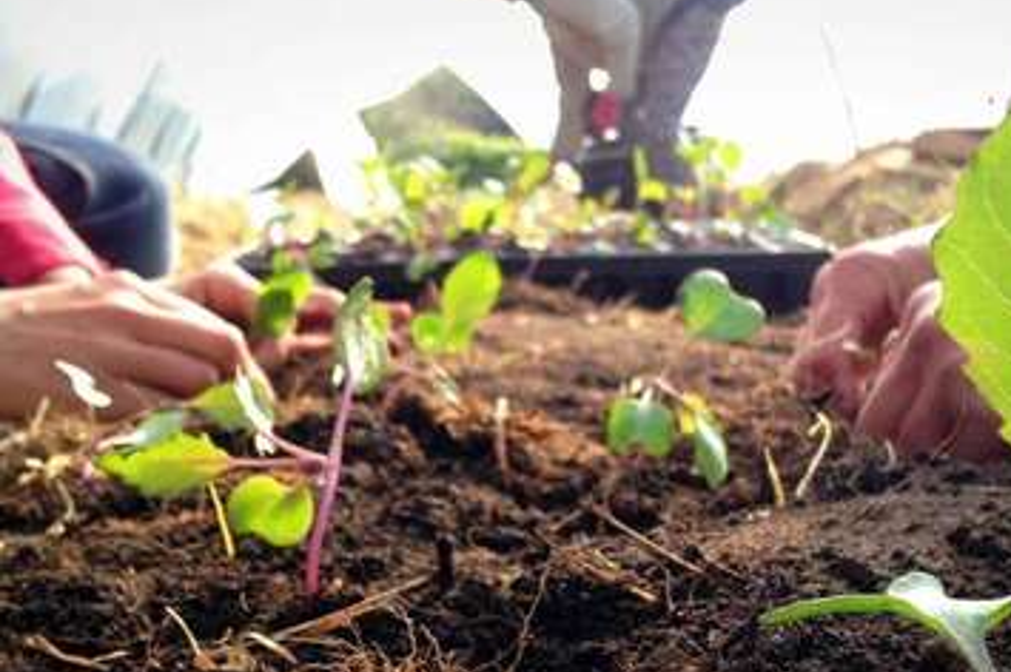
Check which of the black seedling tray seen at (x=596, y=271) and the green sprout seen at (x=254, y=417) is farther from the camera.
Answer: black seedling tray
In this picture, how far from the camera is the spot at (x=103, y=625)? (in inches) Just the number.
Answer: 19
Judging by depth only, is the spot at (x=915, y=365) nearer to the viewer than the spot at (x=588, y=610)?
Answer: no
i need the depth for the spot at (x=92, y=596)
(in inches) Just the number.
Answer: 20
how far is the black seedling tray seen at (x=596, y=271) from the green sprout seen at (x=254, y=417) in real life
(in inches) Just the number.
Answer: 31
